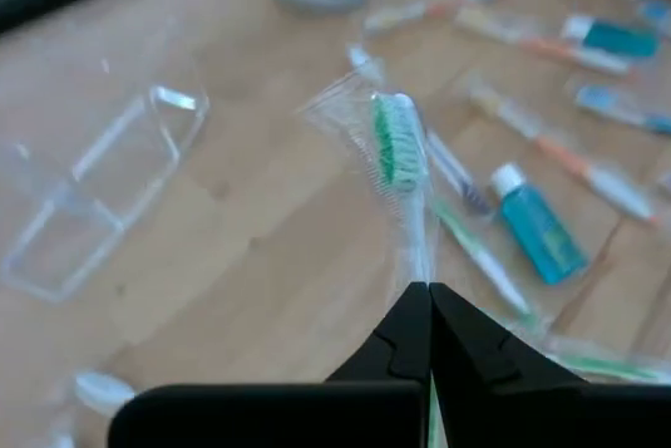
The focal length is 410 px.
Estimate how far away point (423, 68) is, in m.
0.372
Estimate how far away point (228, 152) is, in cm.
31.0
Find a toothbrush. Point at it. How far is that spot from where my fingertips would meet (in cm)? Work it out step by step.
Where the fingertips would meet: at (425, 297), depth ~ 11.0 cm
Toothbrush: at (603, 177), depth ~ 33.0 cm
Forward = object depth - fingertip depth = 33.0 - 11.0 = 22.0 cm
Right of the fingertips ~ 16.6 cm
Down from the fingertips ~ -5.9 cm
Total distance = sqrt(forward**2 + right**2 + down**2) = sqrt(22.0**2 + 16.6**2 + (-5.9)**2) = 28.2 cm
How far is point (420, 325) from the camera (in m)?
0.079
